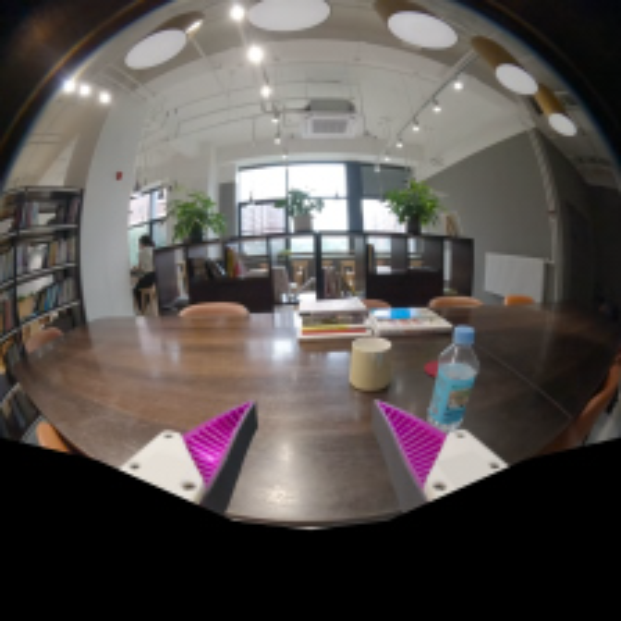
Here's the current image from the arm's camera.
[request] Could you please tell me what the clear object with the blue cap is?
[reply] A plastic bottle
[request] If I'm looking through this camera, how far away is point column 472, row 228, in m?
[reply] Roughly 3.90 m
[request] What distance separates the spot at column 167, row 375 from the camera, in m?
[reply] Roughly 0.53 m
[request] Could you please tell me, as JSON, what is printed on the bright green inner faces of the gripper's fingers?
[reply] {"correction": "The inner faces of the gripper's fingers are bright magenta, not green.", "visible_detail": "They have a ridged pattern, with no clear printing visible."}
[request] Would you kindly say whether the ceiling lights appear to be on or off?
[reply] They appear to be on
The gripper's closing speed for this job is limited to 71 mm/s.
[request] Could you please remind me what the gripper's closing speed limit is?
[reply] 71 mm/s
